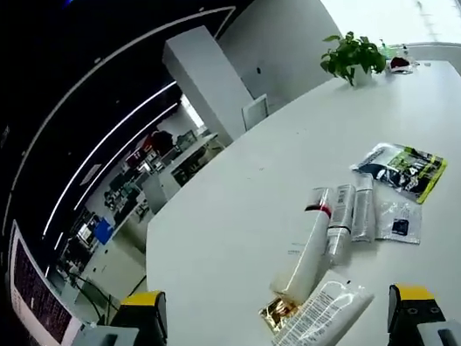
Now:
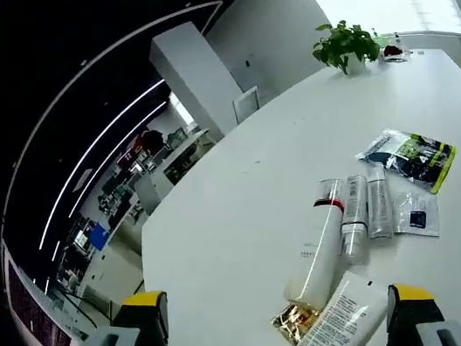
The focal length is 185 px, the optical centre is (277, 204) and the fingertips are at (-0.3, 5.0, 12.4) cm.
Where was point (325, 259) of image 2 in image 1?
[310, 258]
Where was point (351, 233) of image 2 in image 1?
[336, 236]
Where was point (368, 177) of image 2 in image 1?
[357, 187]
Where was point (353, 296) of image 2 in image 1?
[331, 292]
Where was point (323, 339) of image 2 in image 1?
[301, 329]
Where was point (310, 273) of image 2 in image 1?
[296, 270]
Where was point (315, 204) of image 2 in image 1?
[306, 208]
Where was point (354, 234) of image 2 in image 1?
[338, 237]
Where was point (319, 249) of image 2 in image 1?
[305, 249]
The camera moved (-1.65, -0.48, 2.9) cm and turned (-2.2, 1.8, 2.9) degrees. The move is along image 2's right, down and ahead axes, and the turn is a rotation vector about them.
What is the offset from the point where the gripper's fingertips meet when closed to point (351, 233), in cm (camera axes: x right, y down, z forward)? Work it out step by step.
Same point in image 1: (336, 236)
Lens distortion: too large to triangulate
Estimated depth ≈ 19.1 cm
Right of the camera ≈ 8.2 cm
Down from the camera ≈ 3.2 cm
Offset = (right, down, depth) - fingertips = (8.2, 3.2, 19.1) - (-0.3, 5.0, 12.4) = (8.5, -1.8, 6.7) cm
Would closing now pinch that exact spot? no
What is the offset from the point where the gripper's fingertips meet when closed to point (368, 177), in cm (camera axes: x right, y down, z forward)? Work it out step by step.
Same point in image 1: (357, 187)
Lens distortion: too large to triangulate
Estimated depth ≈ 22.7 cm
Right of the camera ≈ 12.3 cm
Down from the camera ≈ -3.6 cm
Offset = (right, down, depth) - fingertips = (12.3, -3.6, 22.7) - (-0.3, 5.0, 12.4) = (12.6, -8.6, 10.3) cm
Would closing now pinch that exact spot? no
